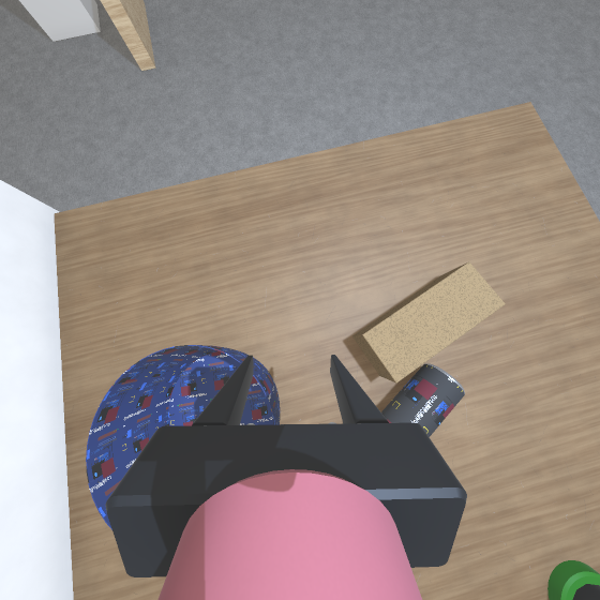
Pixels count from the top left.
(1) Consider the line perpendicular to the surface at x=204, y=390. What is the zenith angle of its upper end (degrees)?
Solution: 0 deg
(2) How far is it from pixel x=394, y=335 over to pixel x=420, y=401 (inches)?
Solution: 4.0 inches
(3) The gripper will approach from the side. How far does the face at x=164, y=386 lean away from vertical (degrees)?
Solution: 7 deg
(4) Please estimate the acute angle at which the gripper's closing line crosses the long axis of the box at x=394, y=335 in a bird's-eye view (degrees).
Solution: 33 deg
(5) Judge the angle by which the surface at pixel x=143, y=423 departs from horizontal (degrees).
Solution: 85 deg
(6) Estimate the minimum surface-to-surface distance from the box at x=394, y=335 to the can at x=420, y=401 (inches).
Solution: 0.7 inches
